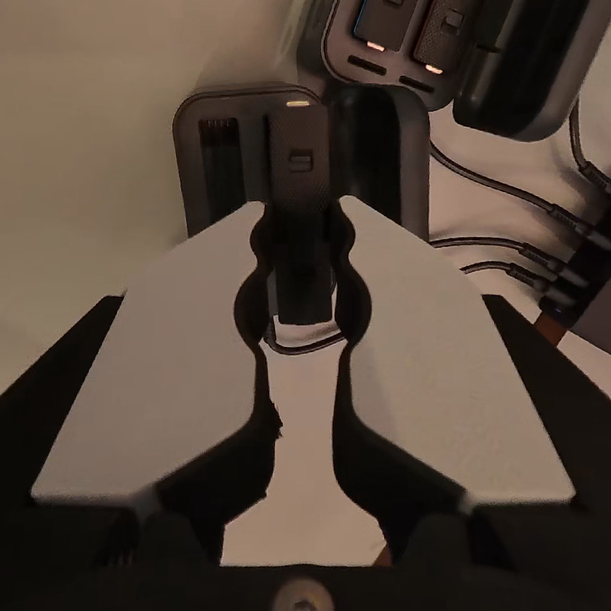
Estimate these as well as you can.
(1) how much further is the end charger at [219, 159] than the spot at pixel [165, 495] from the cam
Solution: 9.0 cm
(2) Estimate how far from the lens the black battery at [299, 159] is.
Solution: 12.6 cm
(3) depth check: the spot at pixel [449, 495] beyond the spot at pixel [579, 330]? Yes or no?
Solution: No
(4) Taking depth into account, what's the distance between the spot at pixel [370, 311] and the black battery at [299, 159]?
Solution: 5.2 cm
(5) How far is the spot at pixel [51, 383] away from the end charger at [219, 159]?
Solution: 9.7 cm
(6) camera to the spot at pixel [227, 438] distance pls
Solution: 7.2 cm
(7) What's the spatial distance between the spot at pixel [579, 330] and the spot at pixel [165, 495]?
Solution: 22.2 cm
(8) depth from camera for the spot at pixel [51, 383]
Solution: 8.0 cm
